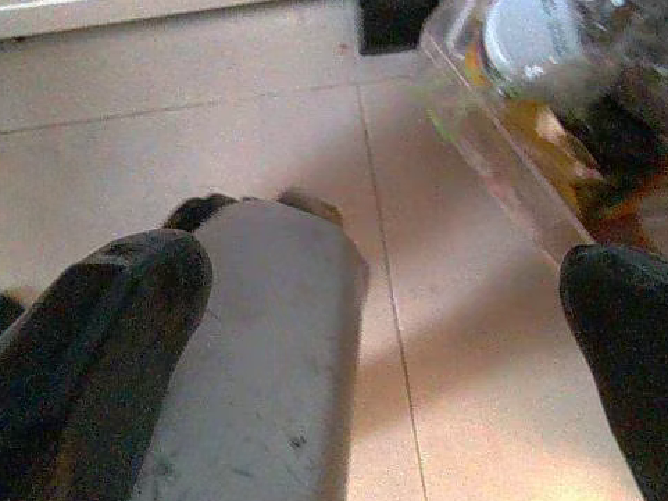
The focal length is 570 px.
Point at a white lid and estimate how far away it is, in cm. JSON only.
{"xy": [531, 35], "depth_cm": 31.0}
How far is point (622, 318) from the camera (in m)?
0.083
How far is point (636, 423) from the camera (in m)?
0.081
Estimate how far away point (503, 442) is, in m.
0.580
